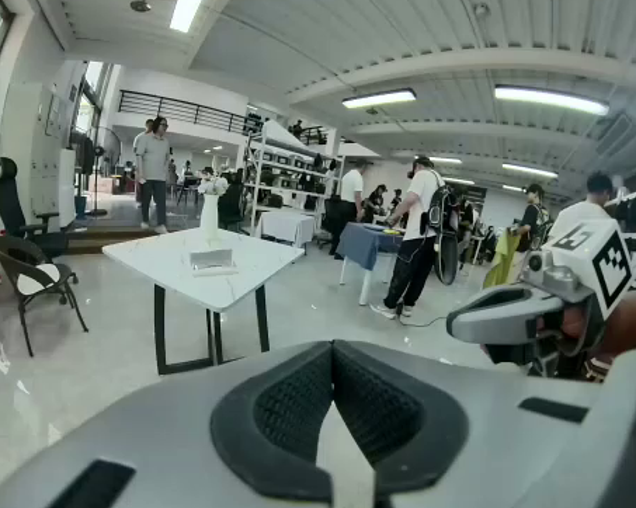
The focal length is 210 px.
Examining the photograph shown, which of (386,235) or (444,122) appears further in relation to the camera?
(444,122)

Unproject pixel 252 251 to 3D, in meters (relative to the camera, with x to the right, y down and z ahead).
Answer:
(-0.322, -0.009, 1.013)

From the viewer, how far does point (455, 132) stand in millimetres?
3299

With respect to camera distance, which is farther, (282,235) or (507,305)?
(282,235)

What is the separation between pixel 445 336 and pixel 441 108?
141.90 inches

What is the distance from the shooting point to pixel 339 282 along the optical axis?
2741mm

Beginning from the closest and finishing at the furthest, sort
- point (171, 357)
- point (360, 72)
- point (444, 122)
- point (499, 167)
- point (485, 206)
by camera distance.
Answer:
point (171, 357)
point (360, 72)
point (444, 122)
point (499, 167)
point (485, 206)

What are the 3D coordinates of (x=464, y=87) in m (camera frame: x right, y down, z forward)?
(1.969, -2.263, 2.010)

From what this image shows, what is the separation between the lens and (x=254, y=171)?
3613 mm

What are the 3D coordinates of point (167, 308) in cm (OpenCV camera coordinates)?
(-124.7, 45.8, 155.2)

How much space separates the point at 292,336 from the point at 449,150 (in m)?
5.84

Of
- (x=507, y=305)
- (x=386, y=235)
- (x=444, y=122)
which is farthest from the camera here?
(x=444, y=122)

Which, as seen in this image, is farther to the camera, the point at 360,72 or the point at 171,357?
the point at 360,72

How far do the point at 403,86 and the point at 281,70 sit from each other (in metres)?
1.92

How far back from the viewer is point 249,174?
3.69 meters

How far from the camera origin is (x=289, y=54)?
2.18 metres

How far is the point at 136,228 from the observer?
265.6 centimetres

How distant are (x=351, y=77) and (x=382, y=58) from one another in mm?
576

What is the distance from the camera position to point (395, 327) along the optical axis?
190.9cm

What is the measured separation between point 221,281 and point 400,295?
1.76 metres

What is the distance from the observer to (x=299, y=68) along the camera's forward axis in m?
2.54

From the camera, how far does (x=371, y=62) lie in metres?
2.11

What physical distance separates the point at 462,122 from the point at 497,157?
2.05m
